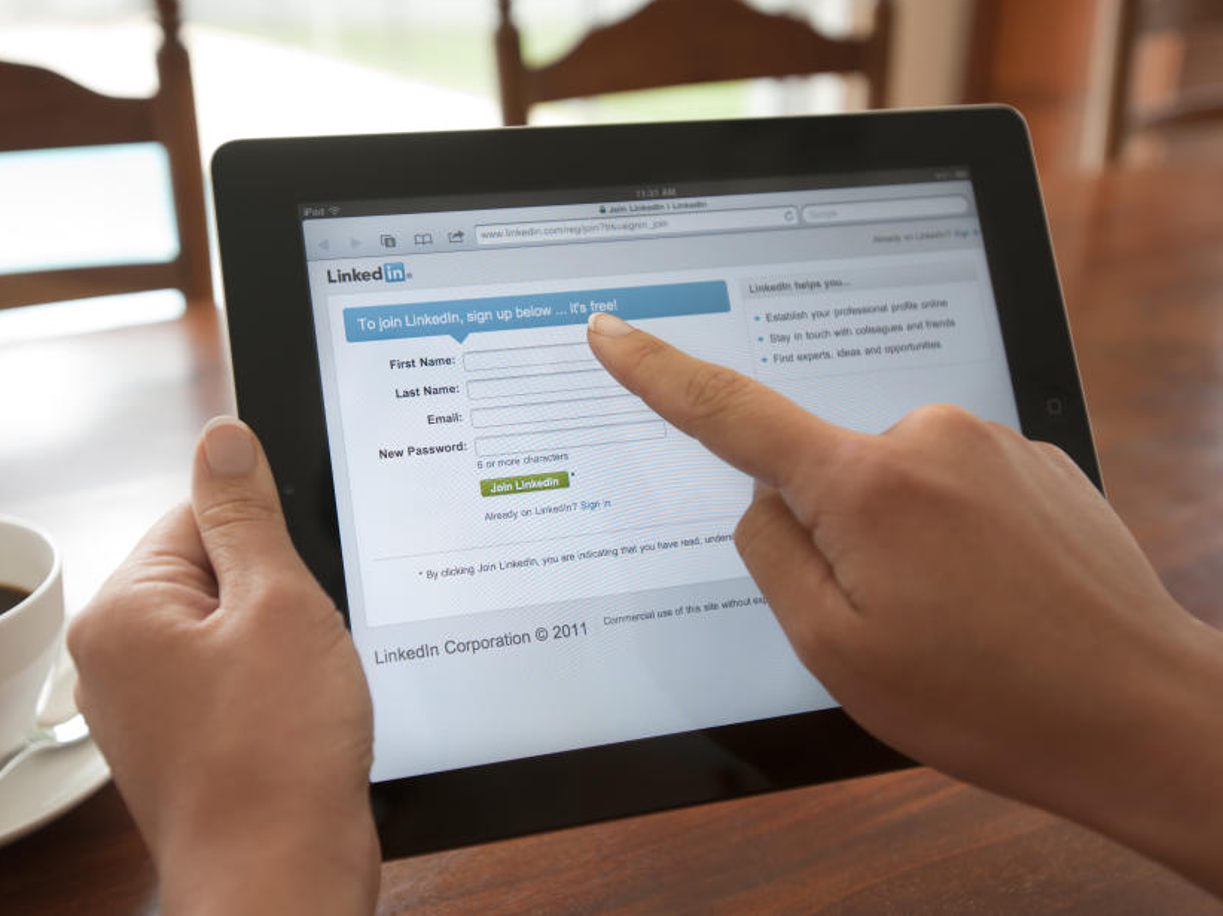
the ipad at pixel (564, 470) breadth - 8.7 inches.
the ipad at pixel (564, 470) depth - 15.9 inches.
